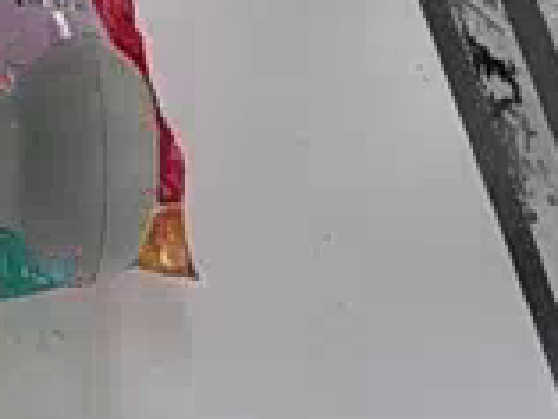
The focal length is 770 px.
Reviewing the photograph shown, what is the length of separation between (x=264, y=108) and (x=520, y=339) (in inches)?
9.84

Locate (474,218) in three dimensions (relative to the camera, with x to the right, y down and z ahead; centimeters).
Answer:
(13.3, 0.5, 56.5)

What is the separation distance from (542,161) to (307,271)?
2.349 metres

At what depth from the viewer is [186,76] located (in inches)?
15.79

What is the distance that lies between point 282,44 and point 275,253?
0.457ft

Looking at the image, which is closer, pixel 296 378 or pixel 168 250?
pixel 168 250

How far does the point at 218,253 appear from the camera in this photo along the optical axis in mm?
378

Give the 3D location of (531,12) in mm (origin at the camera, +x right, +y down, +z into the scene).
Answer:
(933, -747, 3018)

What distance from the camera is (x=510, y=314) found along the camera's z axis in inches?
21.94

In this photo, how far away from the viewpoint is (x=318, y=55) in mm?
495

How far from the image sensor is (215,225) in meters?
0.382

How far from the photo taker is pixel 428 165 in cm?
54.5

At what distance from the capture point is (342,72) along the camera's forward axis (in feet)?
1.670

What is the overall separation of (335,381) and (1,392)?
18.7 cm

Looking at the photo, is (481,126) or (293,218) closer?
(293,218)

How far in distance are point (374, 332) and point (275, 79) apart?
6.07 inches

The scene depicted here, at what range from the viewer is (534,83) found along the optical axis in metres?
2.800

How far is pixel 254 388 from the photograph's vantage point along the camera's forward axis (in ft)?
1.206

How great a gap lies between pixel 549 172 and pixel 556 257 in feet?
1.049

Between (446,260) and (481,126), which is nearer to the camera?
(446,260)

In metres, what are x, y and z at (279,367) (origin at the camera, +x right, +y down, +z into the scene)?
(-0.002, 0.076, 0.383)

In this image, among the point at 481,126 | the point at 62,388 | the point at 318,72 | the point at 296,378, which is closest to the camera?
the point at 62,388

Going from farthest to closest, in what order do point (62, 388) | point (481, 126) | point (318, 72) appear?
point (481, 126) > point (318, 72) > point (62, 388)
